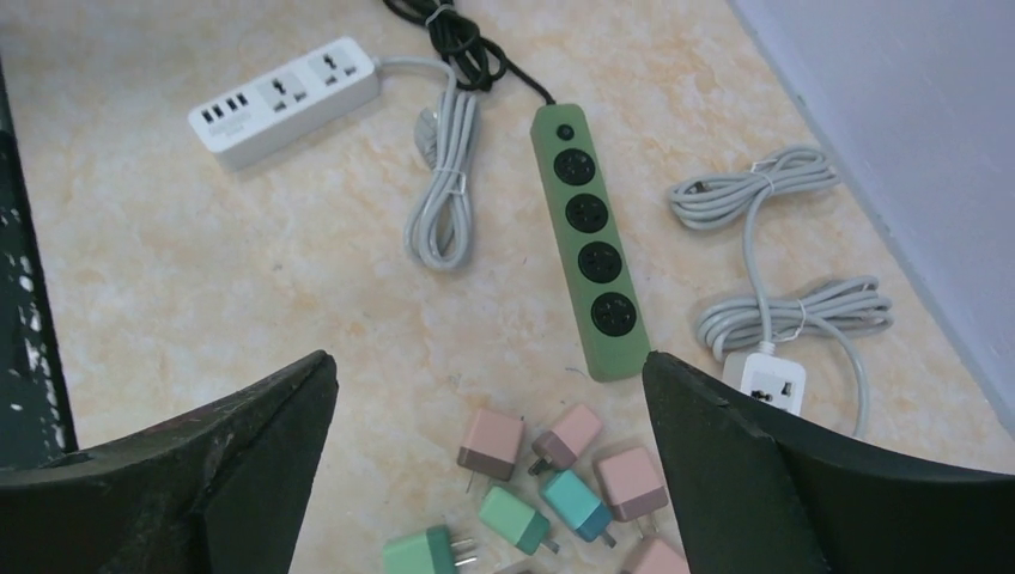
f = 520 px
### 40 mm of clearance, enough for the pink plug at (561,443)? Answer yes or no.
yes

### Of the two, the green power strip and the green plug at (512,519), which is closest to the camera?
green plug

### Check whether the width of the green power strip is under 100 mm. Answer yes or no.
yes

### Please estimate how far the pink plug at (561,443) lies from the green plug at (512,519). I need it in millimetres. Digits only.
61

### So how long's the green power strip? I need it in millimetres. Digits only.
249

